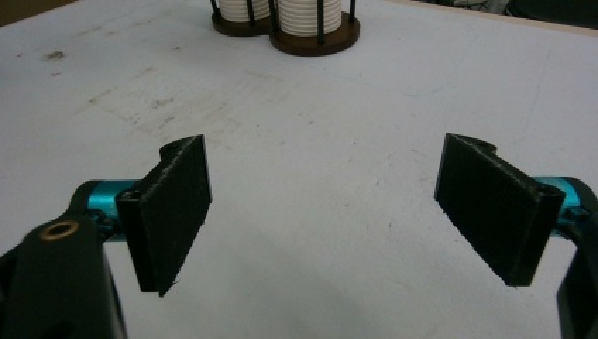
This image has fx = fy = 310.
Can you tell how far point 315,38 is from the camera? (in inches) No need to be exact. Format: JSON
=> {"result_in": 13}
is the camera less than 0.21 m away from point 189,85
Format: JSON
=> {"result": false}
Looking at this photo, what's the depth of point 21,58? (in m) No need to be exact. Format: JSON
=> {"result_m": 0.38}
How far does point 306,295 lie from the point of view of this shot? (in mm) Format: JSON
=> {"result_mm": 160}
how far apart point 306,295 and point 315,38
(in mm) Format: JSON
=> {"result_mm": 273}
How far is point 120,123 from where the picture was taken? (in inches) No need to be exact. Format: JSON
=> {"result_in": 11}
